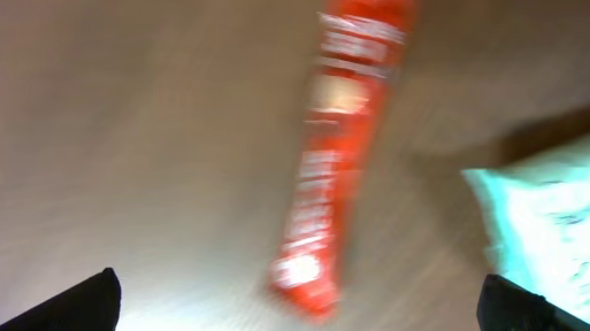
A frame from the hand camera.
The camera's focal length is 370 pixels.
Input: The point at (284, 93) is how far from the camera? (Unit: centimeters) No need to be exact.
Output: About 17 cm.
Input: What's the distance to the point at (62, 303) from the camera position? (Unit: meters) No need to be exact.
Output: About 0.08 m.
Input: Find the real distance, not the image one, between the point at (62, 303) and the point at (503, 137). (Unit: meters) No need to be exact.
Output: About 0.16 m.
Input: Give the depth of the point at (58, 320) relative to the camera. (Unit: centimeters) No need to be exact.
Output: About 7 cm.
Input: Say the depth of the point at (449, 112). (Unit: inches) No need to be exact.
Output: About 6 in.
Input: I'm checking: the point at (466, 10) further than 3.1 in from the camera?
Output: Yep.
